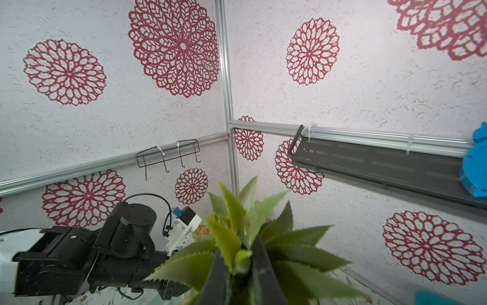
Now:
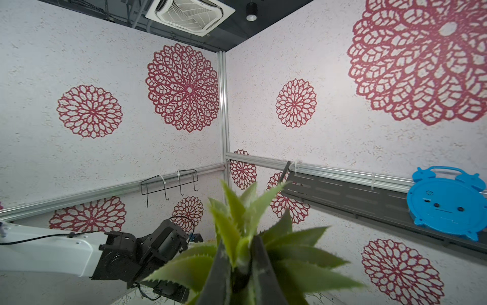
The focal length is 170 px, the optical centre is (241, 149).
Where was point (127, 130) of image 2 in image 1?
[114, 95]
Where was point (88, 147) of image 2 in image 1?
[71, 116]
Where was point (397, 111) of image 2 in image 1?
[457, 46]
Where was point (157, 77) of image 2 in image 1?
[142, 29]
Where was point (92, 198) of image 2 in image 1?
[85, 172]
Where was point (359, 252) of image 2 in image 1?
[380, 224]
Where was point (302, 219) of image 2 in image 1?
[314, 189]
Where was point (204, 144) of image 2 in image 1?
[205, 111]
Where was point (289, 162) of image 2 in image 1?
[302, 127]
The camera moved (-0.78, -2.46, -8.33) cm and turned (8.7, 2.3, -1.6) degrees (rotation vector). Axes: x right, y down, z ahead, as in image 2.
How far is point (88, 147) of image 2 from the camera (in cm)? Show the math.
Match in image 1: (71, 116)
Lens distortion: small
Corrected for the turn = (71, 116) rotated by (-8.7, -2.3, 1.6) degrees = (61, 136)
Parallax in x = 61 − 88 = -27 px
Pixels from centre = 61 − 241 = -180 px
Depth = (focal length × move right − pixels from centre × move ahead) / parallax = (170 × (-0.78) − (-180) × (-8.33)) / (-27) = (-132.6 − 1499.4) / (-27) = -1632 / (-27) = 60.4 cm
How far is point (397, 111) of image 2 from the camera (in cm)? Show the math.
Match in image 1: (457, 46)
Lens distortion: small, but non-square pixels can throw off triangulation
Estimated depth ≈ 44.3 cm
